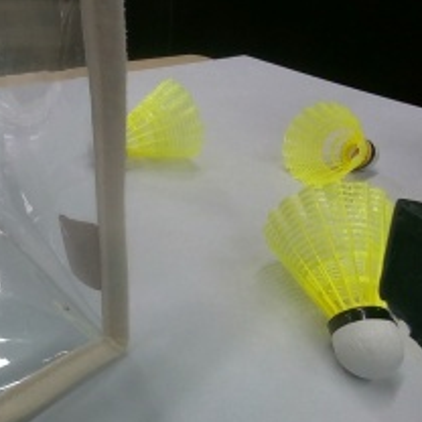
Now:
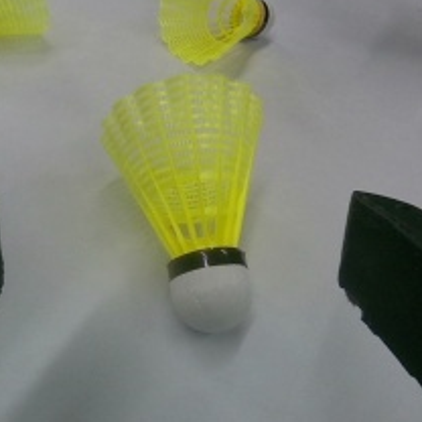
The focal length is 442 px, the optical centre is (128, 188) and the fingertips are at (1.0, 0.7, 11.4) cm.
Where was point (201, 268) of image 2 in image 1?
[359, 321]
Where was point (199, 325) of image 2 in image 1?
[362, 371]
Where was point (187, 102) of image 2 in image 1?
[341, 200]
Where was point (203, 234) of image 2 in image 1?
[359, 296]
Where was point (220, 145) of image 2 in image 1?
[367, 231]
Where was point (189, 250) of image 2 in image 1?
[348, 307]
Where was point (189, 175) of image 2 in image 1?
[345, 252]
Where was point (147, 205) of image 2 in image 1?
[307, 277]
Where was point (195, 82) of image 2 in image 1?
[346, 186]
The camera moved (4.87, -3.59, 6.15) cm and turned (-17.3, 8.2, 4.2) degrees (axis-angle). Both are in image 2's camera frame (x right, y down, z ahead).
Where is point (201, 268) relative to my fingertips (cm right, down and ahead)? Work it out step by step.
Same point in image 1: (359, 321)
Lens distortion: small
Without the rotation = (359, 321) rotated by (17.3, -8.2, -4.2) degrees = (280, 167)
Parallax in y = 167 - 268 = -101 px
Pixels from centre = 167 - 188 = -21 px
Depth = (focal length * move down - pixels from centre * move ahead) / parallax = (442 * (-3.59) - (-21) * 6.15) / (-101) = (-1586.78 - (-129.15)) / (-101) = -1457.63 / (-101) = 14.4 cm
Right of the camera = (x - centre x) * depth / focal length = (201 - 128) * 14.4 / 442 = 2.4 cm
Down from the camera = (y - centre y) * depth / focal length = (268 - 188) * 14.4 / 442 = 2.6 cm
From the fingertips = (right, down, depth) - fingertips = (2.4, 2.6, 14.4) - (1.0, 0.7, 11.4) = (1.4, 1.9, 3.0) cm
Between the fingers? no
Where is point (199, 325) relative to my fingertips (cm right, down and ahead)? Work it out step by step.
Same point in image 1: (362, 371)
Lens distortion: small
Without the rotation = (362, 371) rotated by (17.3, -8.2, -4.2) degrees = (280, 209)
Parallax in y = 209 - 325 = -116 px
Pixels from centre = 209 - 188 = 21 px
Depth = (focal length * move down - pixels from centre * move ahead) / parallax = (442 * (-3.59) - 21 * 6.15) / (-116) = (-1586.78 - 129.15) / (-116) = -1715.93 / (-116) = 14.8 cm
Right of the camera = (x - centre x) * depth / focal length = (199 - 128) * 14.8 / 442 = 2.4 cm
Down from the camera = (y - centre y) * depth / focal length = (325 - 188) * 14.8 / 442 = 4.6 cm
From the fingertips = (right, down, depth) - fingertips = (2.4, 4.6, 14.8) - (1.0, 0.7, 11.4) = (1.4, 3.9, 3.4) cm
Between the fingers? no
